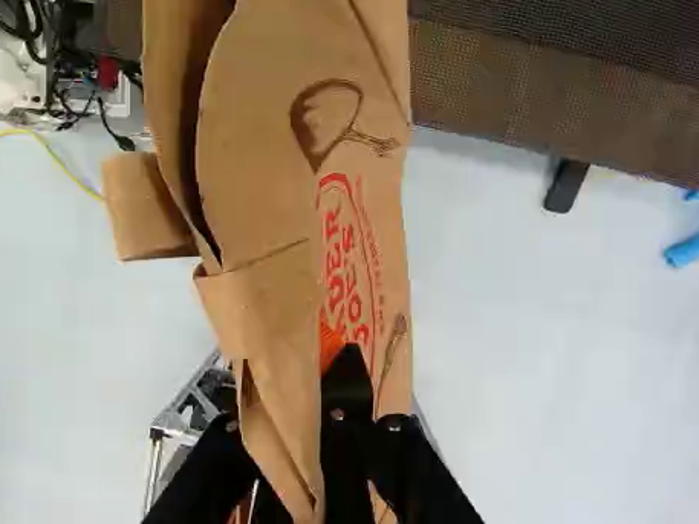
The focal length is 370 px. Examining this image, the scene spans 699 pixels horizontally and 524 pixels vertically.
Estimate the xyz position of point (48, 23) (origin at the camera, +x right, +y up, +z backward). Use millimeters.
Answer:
(-531, 423, -591)

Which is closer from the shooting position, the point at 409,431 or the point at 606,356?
the point at 409,431

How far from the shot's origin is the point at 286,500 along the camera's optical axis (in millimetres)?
98

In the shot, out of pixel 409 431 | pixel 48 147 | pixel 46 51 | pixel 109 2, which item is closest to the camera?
pixel 409 431

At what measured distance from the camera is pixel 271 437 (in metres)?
0.12

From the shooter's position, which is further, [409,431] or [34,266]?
[34,266]

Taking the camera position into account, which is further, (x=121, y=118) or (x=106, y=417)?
(x=106, y=417)

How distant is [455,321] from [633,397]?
661 mm

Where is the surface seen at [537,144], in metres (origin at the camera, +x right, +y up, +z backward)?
(0.228, 0.144, -0.476)

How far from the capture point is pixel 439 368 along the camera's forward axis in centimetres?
122.3

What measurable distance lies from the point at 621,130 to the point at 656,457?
138.6 cm

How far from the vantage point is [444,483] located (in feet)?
0.34

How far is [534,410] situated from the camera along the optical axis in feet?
4.15

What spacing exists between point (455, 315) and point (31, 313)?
4.542 feet

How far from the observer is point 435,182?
1.14m

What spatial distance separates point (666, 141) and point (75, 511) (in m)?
1.88

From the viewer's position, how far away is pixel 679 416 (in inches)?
51.37

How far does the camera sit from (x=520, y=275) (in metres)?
1.20

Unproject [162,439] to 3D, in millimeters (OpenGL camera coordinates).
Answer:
(-298, -285, -548)

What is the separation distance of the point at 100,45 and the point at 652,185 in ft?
4.69

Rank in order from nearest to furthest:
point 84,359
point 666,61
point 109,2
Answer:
point 109,2 < point 666,61 < point 84,359

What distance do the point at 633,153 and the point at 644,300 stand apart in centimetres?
98.4

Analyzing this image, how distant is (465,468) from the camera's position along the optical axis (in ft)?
4.20
